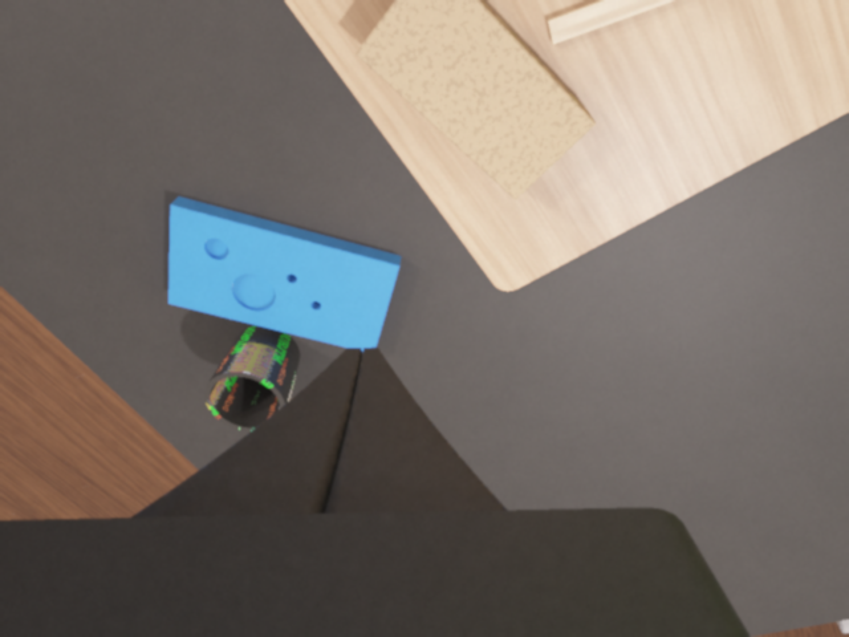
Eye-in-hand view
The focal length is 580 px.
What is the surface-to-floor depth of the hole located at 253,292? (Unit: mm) 3
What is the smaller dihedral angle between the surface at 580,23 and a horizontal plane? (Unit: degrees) 0
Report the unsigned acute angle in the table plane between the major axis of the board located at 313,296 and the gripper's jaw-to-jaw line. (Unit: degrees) 16
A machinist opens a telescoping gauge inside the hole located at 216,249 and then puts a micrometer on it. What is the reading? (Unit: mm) 14
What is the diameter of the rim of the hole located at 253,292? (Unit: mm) 26
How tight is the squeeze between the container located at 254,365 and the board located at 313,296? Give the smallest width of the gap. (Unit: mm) 6
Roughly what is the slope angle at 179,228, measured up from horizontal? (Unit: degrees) 0
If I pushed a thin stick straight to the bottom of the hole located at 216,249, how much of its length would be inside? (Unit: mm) 4
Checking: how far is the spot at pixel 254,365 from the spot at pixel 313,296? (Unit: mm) 53
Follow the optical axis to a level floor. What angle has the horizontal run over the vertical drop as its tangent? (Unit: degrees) 35
